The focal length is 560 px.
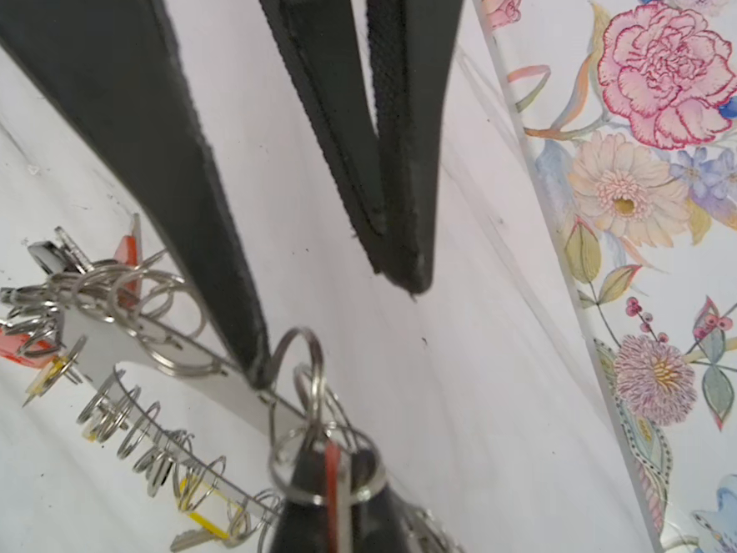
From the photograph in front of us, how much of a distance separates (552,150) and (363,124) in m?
0.652

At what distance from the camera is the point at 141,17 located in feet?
0.183

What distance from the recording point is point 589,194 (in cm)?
68.7

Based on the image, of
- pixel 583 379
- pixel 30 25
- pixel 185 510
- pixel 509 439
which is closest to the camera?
pixel 30 25

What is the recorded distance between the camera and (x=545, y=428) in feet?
1.965

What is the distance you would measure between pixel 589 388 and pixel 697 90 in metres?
0.316

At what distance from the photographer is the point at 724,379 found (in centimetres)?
62.7

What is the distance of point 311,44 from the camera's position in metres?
0.109

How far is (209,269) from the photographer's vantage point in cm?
7.8

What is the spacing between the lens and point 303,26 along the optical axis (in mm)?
109

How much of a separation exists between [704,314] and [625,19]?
1.013 feet

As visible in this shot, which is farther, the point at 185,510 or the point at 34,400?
the point at 185,510

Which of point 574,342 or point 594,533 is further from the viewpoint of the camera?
point 574,342

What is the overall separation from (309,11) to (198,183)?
0.057 m

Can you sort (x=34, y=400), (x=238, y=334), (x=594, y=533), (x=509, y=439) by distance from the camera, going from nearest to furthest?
1. (x=238, y=334)
2. (x=34, y=400)
3. (x=509, y=439)
4. (x=594, y=533)

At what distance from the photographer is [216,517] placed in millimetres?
389

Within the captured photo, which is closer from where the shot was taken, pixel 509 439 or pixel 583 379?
pixel 509 439

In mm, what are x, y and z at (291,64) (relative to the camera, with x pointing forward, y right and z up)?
(114, -17, 43)

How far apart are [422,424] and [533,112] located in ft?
1.362

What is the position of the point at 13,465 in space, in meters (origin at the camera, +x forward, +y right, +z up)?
(0.325, -0.199, -0.096)

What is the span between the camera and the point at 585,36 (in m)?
0.648

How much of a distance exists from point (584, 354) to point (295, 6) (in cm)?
62.2

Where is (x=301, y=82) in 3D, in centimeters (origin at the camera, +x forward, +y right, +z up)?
(11.3, -1.4, 3.9)
